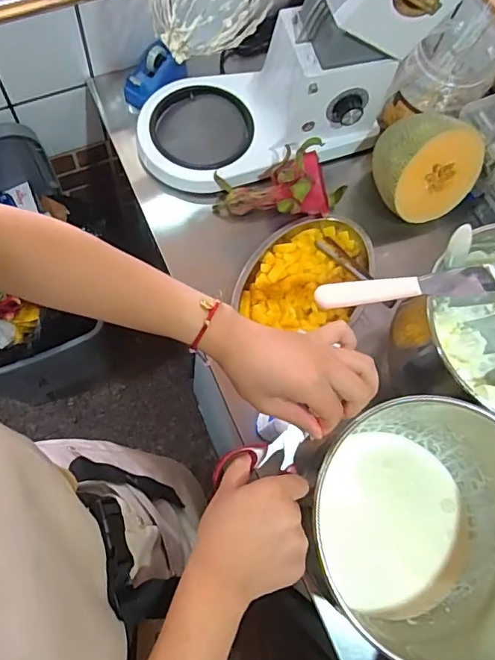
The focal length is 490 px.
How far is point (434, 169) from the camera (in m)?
0.691
